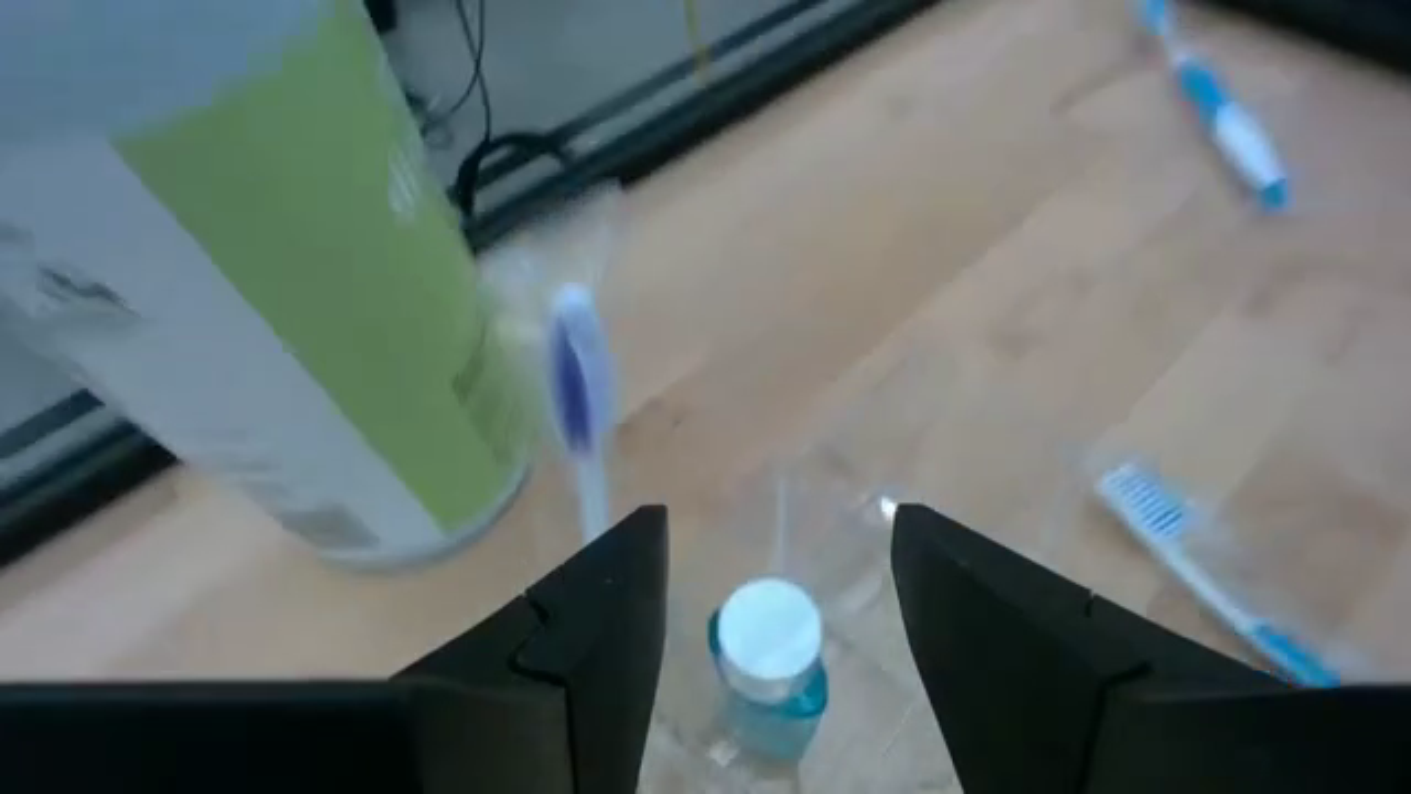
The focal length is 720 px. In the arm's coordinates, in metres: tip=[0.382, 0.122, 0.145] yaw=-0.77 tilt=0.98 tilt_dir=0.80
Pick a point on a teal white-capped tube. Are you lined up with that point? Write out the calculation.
Teal white-capped tube: pixel (768, 647)
Where the gripper would land if lowered vertically: (757, 646)
Gap right in the image: about 0.003 m
Gap up in the image: about 0.000 m
Image right, in the arm's axes = (cos(yaw), sin(yaw)) = (cos(-0.77), sin(-0.77)) = (0.718, -0.696)
Image up, in the arm's axes = (-sin(yaw), cos(yaw)) = (0.696, 0.718)
Move = gap right * image right + gap up * image up = 0.003 * (0.718, -0.696) + 0.000 * (0.696, 0.718) = (0.002, -0.002) m
Target = tip + move = (0.382, 0.122) + (0.002, -0.002) = (0.384, 0.120) m
Length of the move = sqrt(0.002^2 + (-0.002)^2) = 0.003 m
Lined up (within 0.02 m)? 0.003 < 0.02, so yes
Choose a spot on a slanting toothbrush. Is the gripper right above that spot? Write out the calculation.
Slanting toothbrush: pixel (576, 395)
Where the gripper would land if lowered vertically: (757, 646)
Gap right in the image: about -0.036 m
Gap up in the image: about 0.031 m
Image right, in the arm's axes = (cos(yaw), sin(yaw)) = (cos(-0.77), sin(-0.77)) = (0.718, -0.696)
Image up, in the arm's axes = (-sin(yaw), cos(yaw)) = (0.696, 0.718)
Move = gap right * image right + gap up * image up = -0.036 * (0.718, -0.696) + 0.031 * (0.696, 0.718) = (-0.004, 0.047) m
Target = tip + move = (0.382, 0.122) + (-0.004, 0.047) = (0.378, 0.169) m
Length of the move = sqrt((-0.004)^2 + 0.047^2) = 0.047 m
Lined up (within 0.02 m)? 0.047 >= 0.02, so no
